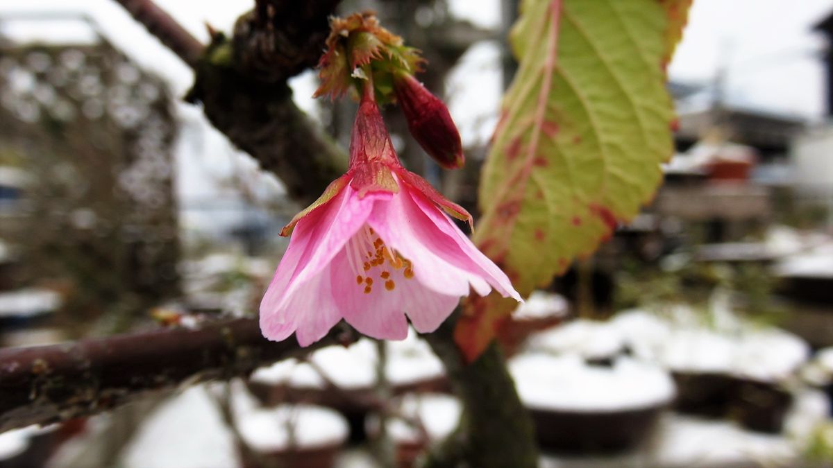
What's the z-distance of the thick tree branch at pixel (x=483, y=410) from the camera (cm)? Answer: I'd say 10.2 cm.
Given the surface at (x=381, y=314) and the surface at (x=546, y=142), return the one farther from the camera. Answer: That would be the surface at (x=546, y=142).
What is the distance between the camera and the pink petal at pixel (x=312, y=263) (cm)? Answer: Depth: 6.0 cm.
From where this photo was taken, how far away is the surface at (x=549, y=163) (cm)? Answer: Around 9.4 cm.
Estimate how far from the lens the surface at (x=456, y=276) is. In cm, please. Answer: Close to 6.2 cm.
Estimate the true distance between the pink petal at pixel (x=312, y=263) and the thick tree branch at pixel (x=483, y=410). In cm, please. Answer: The distance is about 5.3 cm.
